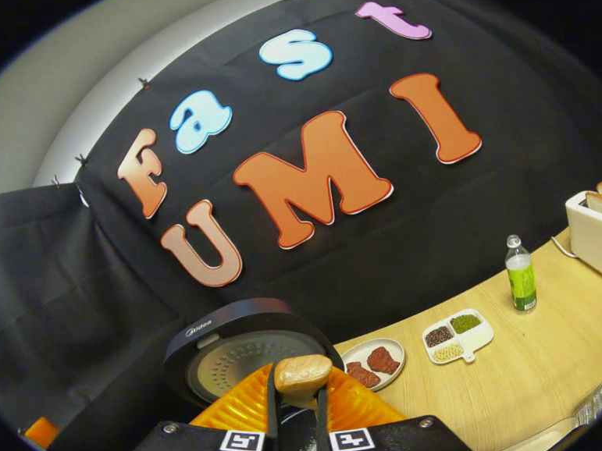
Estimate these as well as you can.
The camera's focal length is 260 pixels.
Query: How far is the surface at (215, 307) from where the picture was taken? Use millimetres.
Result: 924 mm
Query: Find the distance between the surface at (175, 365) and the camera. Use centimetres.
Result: 21.8 cm
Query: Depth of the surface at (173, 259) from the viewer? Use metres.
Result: 0.921 m
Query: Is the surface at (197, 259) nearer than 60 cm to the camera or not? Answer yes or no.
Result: No
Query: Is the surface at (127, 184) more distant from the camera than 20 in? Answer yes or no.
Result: Yes
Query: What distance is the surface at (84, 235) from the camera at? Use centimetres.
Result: 81.1 cm
